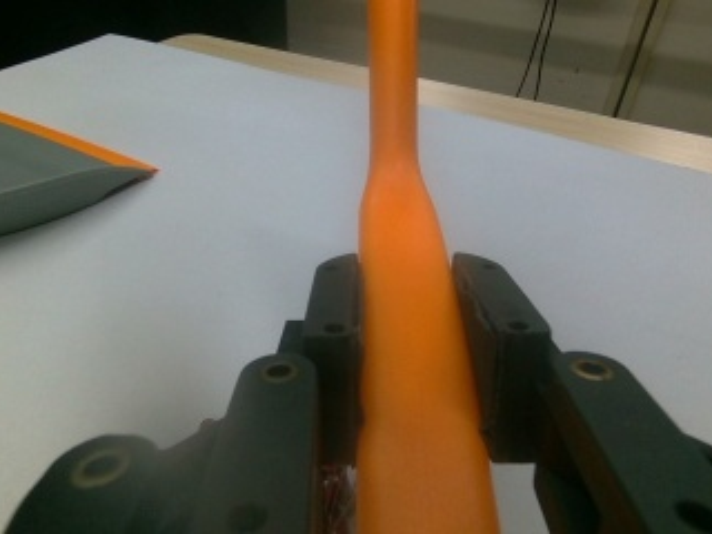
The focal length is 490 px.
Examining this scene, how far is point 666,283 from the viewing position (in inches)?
8.38

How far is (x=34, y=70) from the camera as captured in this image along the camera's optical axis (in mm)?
430

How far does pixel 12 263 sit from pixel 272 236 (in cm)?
12.4

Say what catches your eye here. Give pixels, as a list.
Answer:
- brush handle (397,223)

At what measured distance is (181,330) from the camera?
7.75 inches

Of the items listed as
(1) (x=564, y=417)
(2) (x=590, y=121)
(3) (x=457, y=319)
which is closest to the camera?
(1) (x=564, y=417)

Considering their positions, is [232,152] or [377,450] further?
[232,152]

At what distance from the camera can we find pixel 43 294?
21.4 cm

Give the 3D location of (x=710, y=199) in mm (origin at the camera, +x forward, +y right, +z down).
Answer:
(261, 195, -37)

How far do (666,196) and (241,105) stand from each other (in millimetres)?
288

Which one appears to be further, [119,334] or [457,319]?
[119,334]

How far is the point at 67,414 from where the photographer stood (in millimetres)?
169

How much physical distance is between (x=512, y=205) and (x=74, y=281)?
22.0cm

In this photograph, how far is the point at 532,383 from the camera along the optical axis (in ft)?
0.243

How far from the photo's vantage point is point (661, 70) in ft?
3.847

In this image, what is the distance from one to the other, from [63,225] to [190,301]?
0.099 meters

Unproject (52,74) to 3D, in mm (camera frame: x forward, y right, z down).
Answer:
(420, -264, -167)

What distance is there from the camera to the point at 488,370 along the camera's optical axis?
0.077 metres
